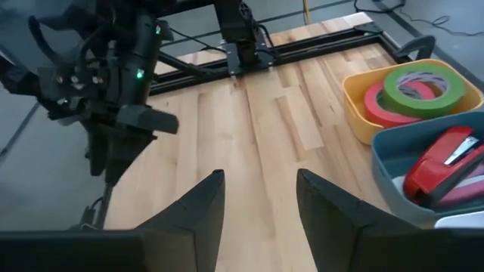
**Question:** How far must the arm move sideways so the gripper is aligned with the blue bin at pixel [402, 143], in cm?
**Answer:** 27.4 centimetres right

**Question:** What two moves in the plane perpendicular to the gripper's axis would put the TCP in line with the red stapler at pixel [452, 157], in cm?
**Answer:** 30.5 centimetres right and 9.8 centimetres down

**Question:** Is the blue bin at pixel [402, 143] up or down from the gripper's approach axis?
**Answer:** down

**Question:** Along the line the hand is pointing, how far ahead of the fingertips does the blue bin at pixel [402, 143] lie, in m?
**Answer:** 0.300 metres

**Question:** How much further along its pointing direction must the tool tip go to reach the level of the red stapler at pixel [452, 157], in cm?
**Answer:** 23.2 centimetres

